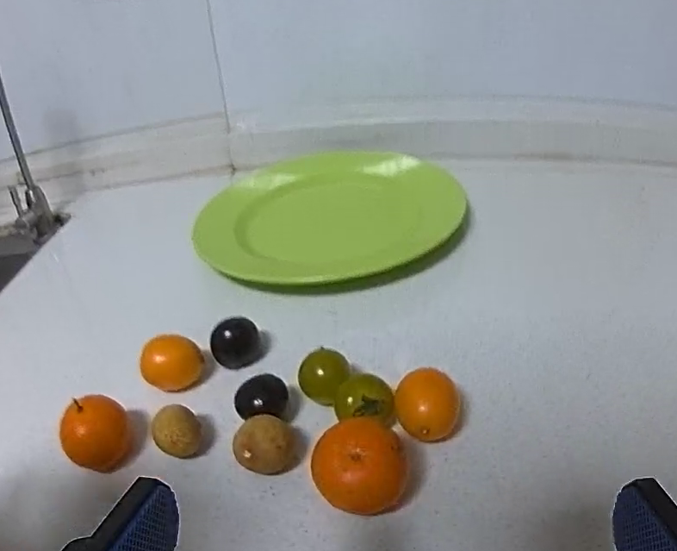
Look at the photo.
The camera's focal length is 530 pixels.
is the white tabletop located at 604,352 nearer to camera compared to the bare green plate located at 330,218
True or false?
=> true
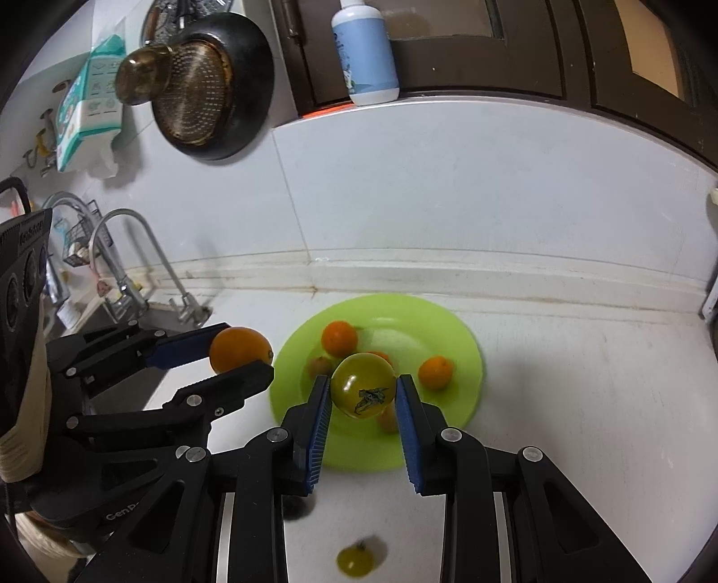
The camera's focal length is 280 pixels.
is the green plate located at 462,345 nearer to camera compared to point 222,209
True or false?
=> true
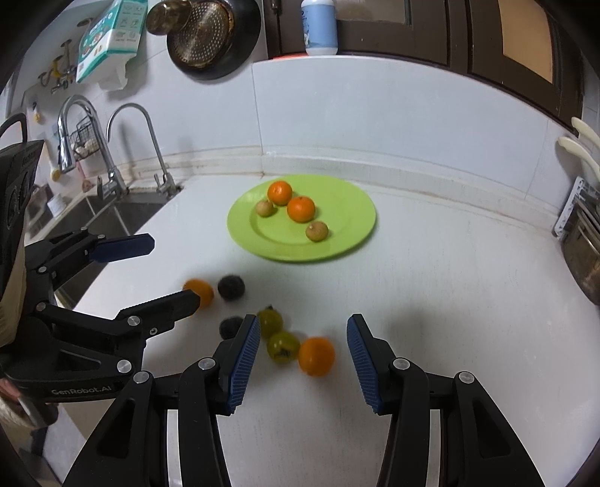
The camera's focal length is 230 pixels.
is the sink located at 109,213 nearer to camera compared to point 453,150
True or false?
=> false
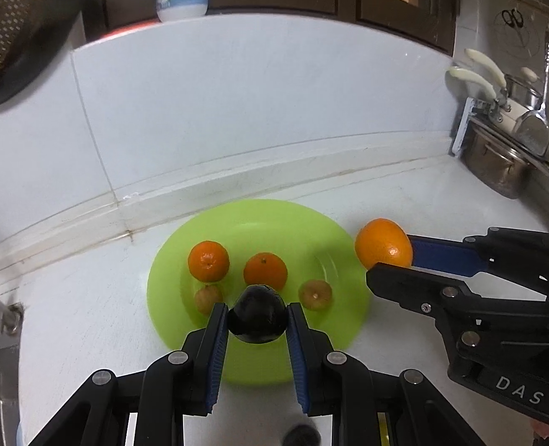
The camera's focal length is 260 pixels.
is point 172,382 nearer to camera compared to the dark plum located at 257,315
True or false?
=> true
